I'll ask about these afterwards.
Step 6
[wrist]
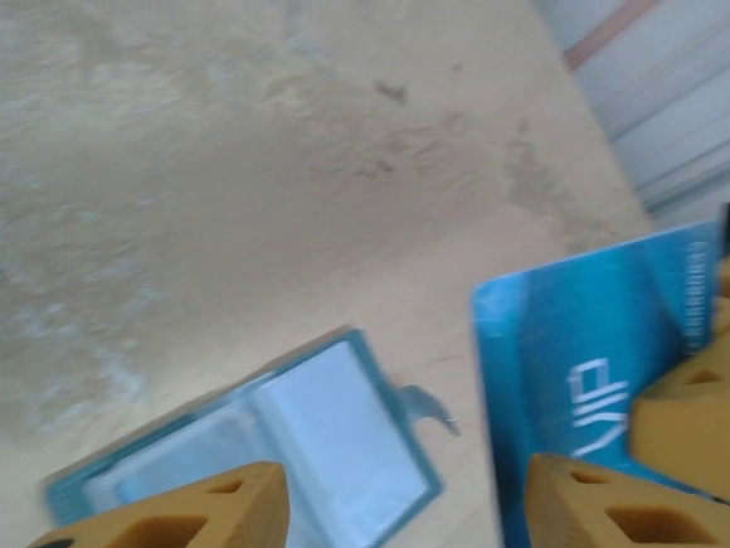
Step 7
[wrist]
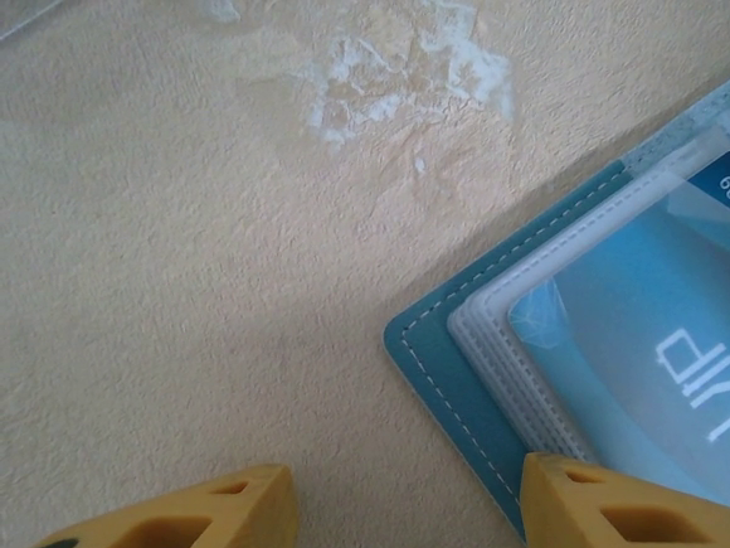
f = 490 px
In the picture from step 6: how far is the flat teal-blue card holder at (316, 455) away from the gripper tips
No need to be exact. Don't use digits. One hundred fifty-nine millimetres.
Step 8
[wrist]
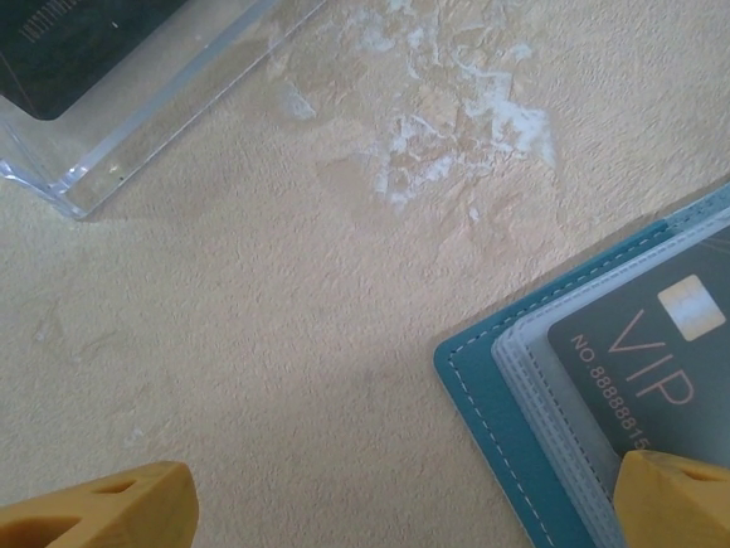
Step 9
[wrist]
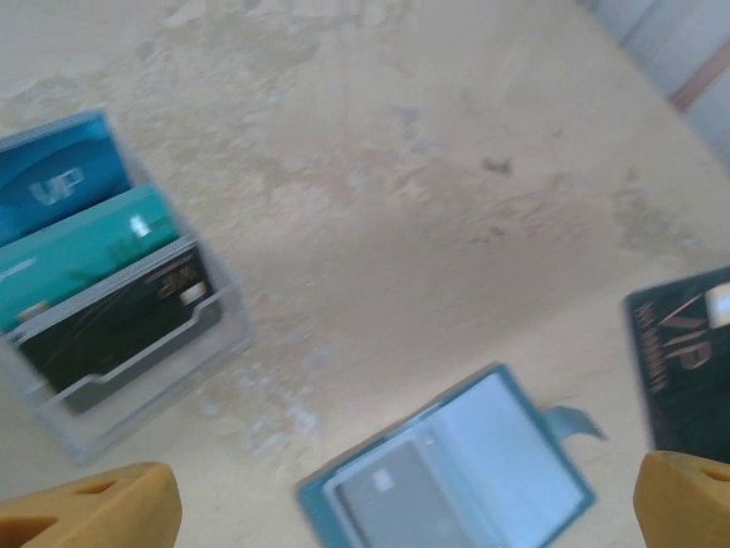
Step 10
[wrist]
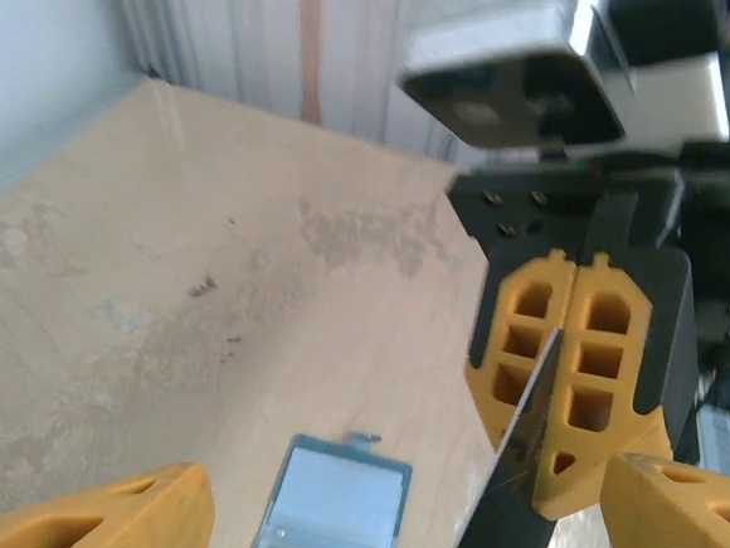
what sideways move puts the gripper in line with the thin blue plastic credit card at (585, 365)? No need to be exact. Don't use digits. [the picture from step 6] Right: thirty-five millimetres.
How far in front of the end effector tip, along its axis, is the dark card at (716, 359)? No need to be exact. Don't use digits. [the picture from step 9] Forty-three millimetres.
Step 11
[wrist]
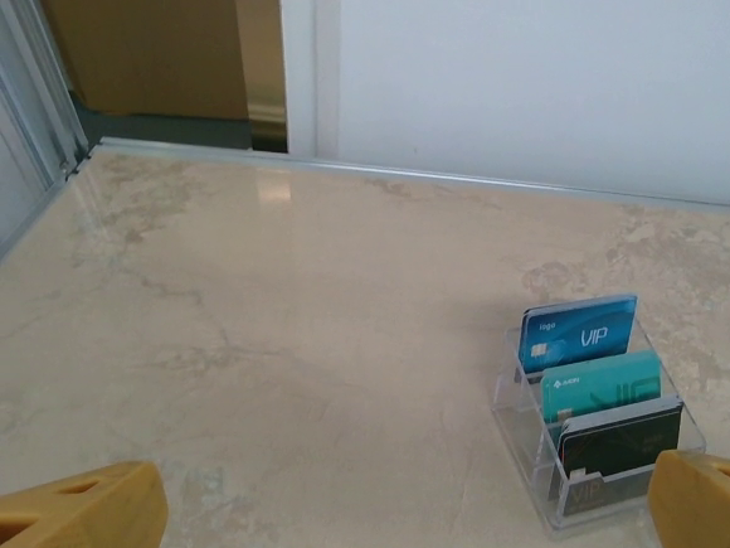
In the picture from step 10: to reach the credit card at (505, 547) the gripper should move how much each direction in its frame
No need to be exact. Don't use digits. Right: twenty-five millimetres, down: thirty-four millimetres and forward: eleven millimetres.
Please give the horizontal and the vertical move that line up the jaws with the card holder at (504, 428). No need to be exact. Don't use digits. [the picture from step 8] Right: twenty-two millimetres and up: two millimetres.
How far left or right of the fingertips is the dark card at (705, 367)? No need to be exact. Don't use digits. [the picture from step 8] Right: fifty-nine millimetres.
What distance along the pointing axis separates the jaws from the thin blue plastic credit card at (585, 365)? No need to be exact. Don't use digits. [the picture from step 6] Eight millimetres.
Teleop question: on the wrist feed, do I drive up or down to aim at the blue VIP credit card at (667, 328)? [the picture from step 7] Up.
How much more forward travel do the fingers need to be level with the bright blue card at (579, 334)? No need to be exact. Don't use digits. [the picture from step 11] Two hundred twenty-one millimetres.
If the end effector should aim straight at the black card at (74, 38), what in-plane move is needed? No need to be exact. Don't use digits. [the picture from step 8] Left: seventy-two millimetres and up: seventy-seven millimetres.
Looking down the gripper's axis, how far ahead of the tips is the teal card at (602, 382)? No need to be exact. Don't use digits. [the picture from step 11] One hundred ninety-three millimetres.
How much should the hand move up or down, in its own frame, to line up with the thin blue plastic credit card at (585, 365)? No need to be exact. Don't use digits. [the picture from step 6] Up: twenty millimetres.
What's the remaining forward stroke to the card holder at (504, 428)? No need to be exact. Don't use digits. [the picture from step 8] Twelve millimetres.
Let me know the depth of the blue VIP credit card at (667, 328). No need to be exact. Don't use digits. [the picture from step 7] Eighty-seven millimetres.
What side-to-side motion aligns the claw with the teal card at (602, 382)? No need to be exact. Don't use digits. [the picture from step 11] Right: one hundred thirty millimetres.
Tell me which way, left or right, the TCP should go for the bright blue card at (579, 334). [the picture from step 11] Right.
